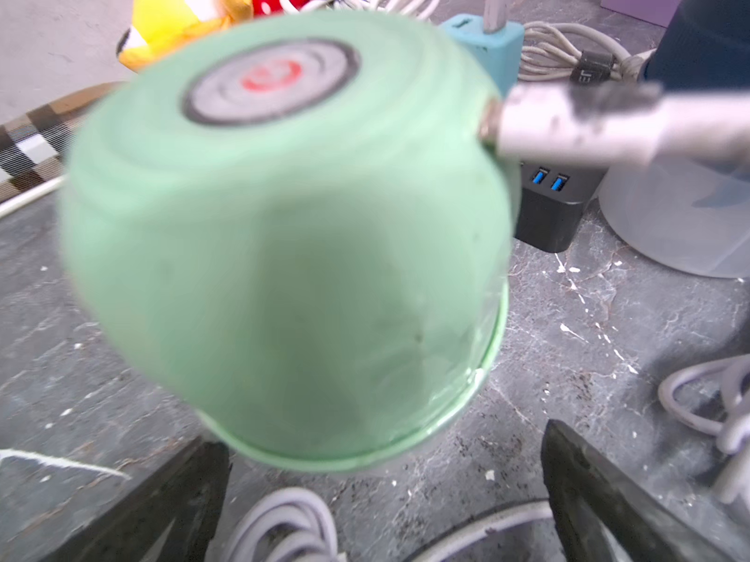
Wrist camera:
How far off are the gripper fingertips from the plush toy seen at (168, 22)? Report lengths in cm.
35.8
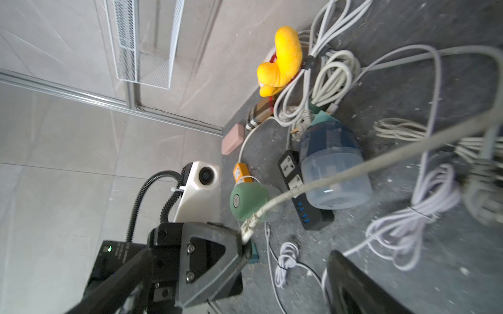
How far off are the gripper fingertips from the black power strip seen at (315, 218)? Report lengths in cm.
25.1
